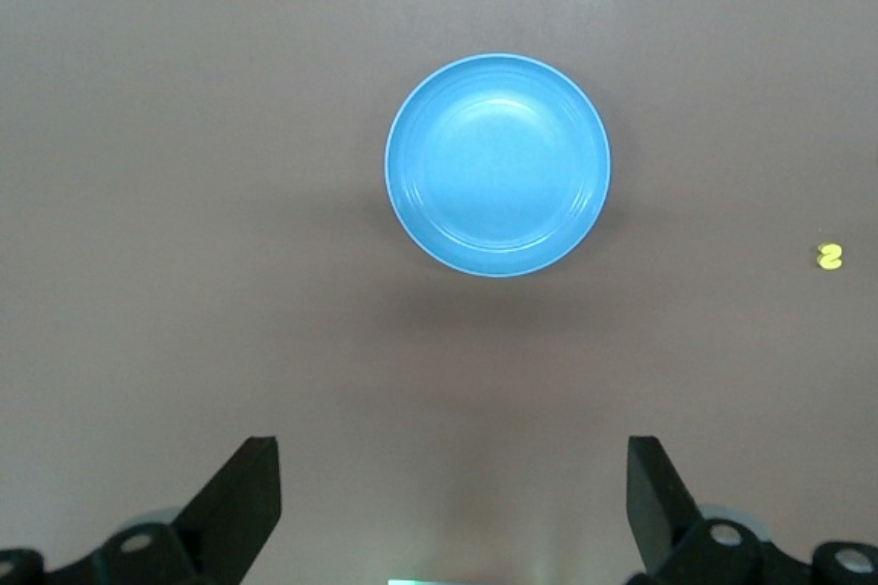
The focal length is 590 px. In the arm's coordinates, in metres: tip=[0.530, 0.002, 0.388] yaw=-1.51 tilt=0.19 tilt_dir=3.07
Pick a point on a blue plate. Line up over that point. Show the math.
Blue plate: at (496, 147)
Where the gripper would land: (491, 180)
Error right in the image ≈ 0.005 m
Error up in the image ≈ 0.030 m
Image right, in the arm's axes = (cos(yaw), sin(yaw)) = (cos(-1.51), sin(-1.51)) = (0.061, -0.998)
Image up, in the arm's axes = (-sin(yaw), cos(yaw)) = (0.998, 0.061)
Move = error right * image right + error up * image up = 0.005 * (0.061, -0.998) + 0.030 * (0.998, 0.061) = (0.030, -0.003) m
Goal = tip + move = (0.530, 0.002) + (0.030, -0.003) = (0.560, -0.001) m
Distance to move = sqrt(0.030^2 + (-0.003)^2) = 0.030 m
Lined up before the move (within 0.02 m)? 0.030 >= 0.02, so no
